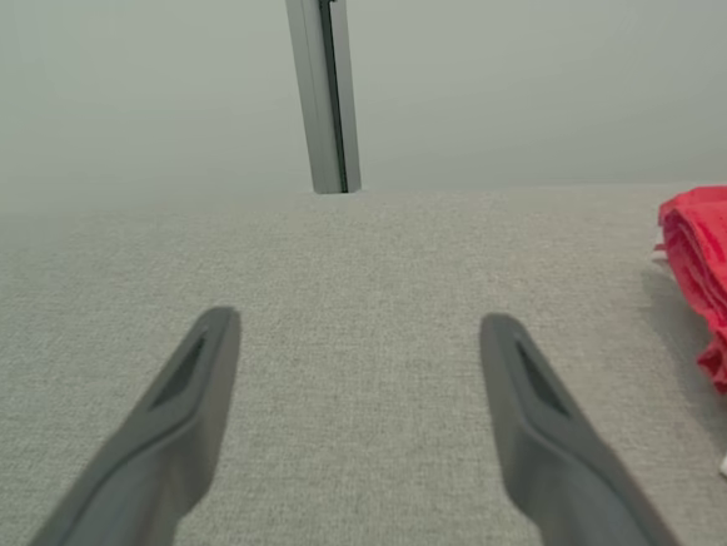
Query: How much deeper does the surface at <677, 58> sit in the image than the surface at <144, 490>, in centimetres?
Result: 58.8 centimeters
Query: Depth-wise, which is further back, the surface at <665, 422> or the surface at <604, 517>?
Result: the surface at <665, 422>
Query: How far does the surface at <627, 204> lie from the point of view of this shot, in centimetres?
Result: 41.9 centimeters
Query: What depth does the camera see the surface at <589, 162> at, in centimetres?
Result: 73.1 centimeters
